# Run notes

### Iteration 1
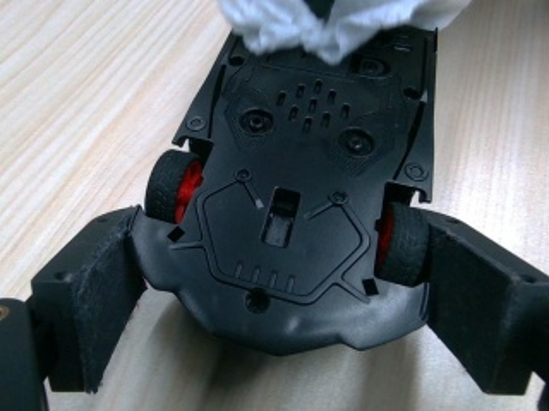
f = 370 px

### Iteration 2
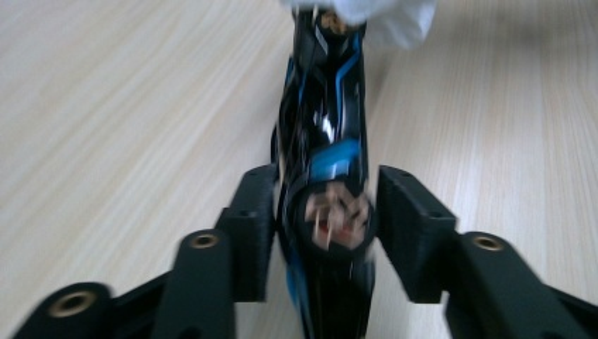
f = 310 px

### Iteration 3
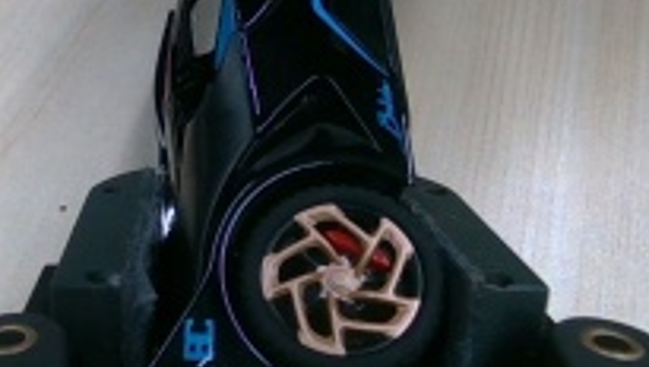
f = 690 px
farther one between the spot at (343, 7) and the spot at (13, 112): spot at (13, 112)
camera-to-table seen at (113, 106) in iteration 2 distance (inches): 8.0
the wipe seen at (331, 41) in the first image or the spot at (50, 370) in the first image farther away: wipe seen at (331, 41) in the first image
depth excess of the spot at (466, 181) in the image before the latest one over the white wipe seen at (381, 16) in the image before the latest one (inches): 2.0
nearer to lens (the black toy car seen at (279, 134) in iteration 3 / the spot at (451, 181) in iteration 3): black toy car seen at (279, 134) in iteration 3
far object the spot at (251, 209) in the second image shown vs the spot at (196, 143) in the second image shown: spot at (196, 143) in the second image shown
